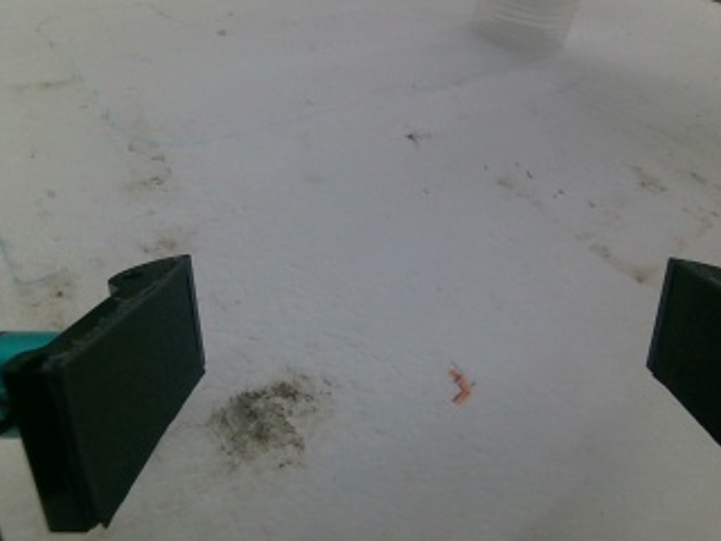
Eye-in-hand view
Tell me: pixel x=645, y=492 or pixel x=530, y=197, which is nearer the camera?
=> pixel x=645, y=492
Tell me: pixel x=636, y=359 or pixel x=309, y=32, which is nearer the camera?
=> pixel x=636, y=359
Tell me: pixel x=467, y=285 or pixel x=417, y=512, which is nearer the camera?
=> pixel x=417, y=512
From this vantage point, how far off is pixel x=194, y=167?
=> 21 cm
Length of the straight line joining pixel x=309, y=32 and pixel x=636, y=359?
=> 29 cm
